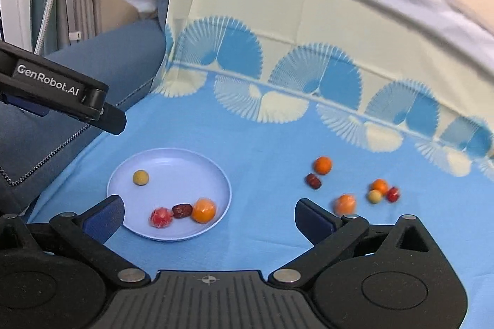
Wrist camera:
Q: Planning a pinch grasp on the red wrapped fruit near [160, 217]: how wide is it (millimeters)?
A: Approximately 31 millimeters.
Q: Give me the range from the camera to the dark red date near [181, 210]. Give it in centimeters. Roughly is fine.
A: The dark red date near [181, 210] sits about 38 centimeters away.
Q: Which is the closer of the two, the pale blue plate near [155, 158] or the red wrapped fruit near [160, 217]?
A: The red wrapped fruit is closest.
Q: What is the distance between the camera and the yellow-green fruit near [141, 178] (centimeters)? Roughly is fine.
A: Roughly 43 centimeters from the viewpoint.
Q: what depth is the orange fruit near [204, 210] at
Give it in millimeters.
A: It's about 373 millimeters away.
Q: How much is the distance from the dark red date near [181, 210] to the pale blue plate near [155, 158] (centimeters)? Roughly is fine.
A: Around 13 centimeters, point to point.
